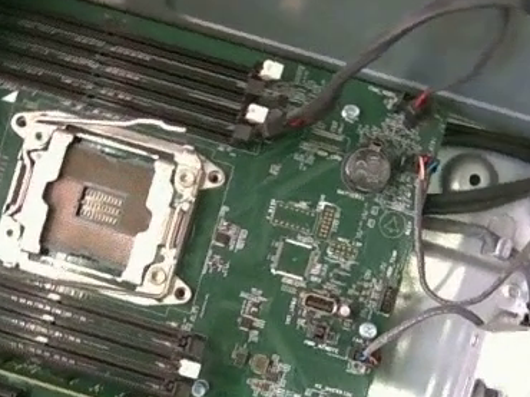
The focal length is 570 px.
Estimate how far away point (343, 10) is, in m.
0.213
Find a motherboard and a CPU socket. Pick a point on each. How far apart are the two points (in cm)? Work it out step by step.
Motherboard: at (60, 268), depth ≈ 26.1 cm
CPU socket: at (102, 194), depth ≈ 26.1 cm
Offset across the image ≈ 3.9 cm
Depth offset = 26.1 − 26.1 = 0.0 cm
Total distance = √(offset across the image² + depth offset²) = √(3.9² + 0.0²) = 3.9 cm
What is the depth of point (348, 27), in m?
0.224
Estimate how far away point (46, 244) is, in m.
0.260
